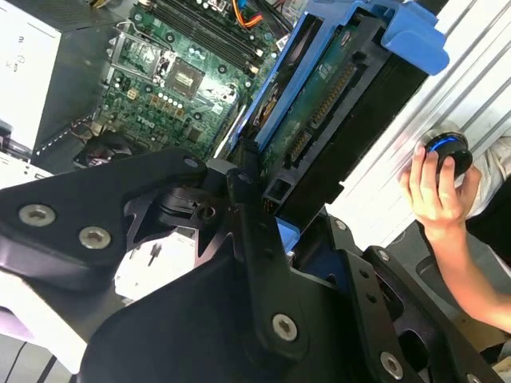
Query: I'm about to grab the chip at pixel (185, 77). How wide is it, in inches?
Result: 1.6 inches
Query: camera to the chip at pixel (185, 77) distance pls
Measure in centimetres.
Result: 41.8 centimetres
